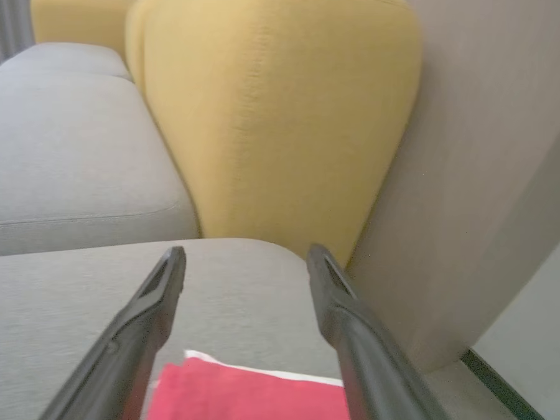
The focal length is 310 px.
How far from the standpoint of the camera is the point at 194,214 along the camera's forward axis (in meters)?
0.513

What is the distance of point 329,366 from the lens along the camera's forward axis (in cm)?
25.1

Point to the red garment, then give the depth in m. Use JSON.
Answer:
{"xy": [247, 399], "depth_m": 0.198}

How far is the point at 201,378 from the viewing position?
0.662ft

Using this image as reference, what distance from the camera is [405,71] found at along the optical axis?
0.485 meters

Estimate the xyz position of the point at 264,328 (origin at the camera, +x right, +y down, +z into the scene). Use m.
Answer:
(-0.014, 0.104, 0.262)

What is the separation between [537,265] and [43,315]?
77.9 centimetres

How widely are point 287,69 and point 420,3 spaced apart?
0.260 m

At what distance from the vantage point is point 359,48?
434 millimetres

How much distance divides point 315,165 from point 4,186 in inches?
17.99

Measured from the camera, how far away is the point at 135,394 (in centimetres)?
6.2

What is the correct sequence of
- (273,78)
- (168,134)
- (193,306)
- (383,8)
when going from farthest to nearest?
1. (168,134)
2. (383,8)
3. (273,78)
4. (193,306)

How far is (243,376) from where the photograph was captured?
0.694ft

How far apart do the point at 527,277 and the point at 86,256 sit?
2.478 ft

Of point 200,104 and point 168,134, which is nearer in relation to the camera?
point 200,104

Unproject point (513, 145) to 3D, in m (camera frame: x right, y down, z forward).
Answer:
(0.290, -0.079, 0.418)

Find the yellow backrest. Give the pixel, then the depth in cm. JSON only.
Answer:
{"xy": [273, 106], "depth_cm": 41.5}

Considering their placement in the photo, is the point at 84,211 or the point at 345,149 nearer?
the point at 84,211

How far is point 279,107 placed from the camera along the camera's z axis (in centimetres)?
41.9
